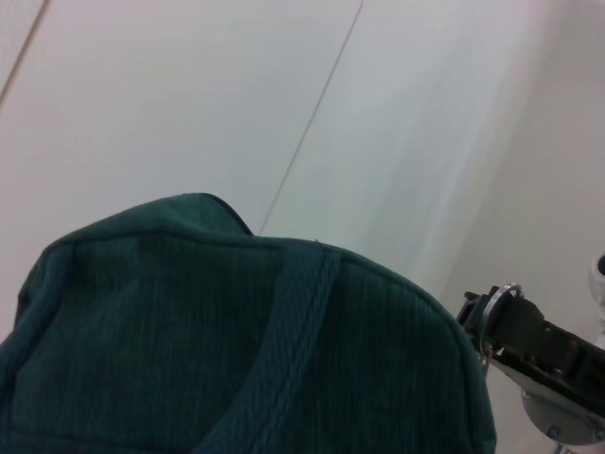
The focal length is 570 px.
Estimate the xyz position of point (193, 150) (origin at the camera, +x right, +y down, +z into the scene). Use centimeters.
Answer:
(-9.9, -7.5, 54.9)

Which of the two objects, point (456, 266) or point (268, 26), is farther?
point (456, 266)

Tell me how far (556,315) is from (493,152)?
455 mm

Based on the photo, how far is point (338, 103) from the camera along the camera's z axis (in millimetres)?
736

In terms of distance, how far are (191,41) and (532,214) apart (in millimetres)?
1291

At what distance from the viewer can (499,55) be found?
3.882 feet

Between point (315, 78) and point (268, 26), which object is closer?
point (268, 26)

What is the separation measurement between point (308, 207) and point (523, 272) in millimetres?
975

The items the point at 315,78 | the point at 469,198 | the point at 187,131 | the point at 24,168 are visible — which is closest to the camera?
the point at 24,168

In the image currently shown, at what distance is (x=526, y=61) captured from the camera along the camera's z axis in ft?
4.517

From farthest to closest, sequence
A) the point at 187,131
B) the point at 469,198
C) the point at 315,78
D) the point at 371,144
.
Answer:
the point at 469,198
the point at 371,144
the point at 315,78
the point at 187,131

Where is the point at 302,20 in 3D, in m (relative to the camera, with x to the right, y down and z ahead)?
(0.005, -0.219, 0.603)

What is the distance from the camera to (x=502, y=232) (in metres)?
1.573

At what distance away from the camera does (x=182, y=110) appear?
516 mm

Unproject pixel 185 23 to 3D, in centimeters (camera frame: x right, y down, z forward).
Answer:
(-9.2, -17.1, 48.0)

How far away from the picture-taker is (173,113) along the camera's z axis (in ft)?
1.669

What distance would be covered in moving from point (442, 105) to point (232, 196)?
561 mm

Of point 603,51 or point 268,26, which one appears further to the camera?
point 603,51

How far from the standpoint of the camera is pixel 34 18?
0.378 metres

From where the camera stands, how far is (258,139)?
2.052 ft

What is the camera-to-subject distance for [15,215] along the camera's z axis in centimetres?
42.1

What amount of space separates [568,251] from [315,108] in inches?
43.26

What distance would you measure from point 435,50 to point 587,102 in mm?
831
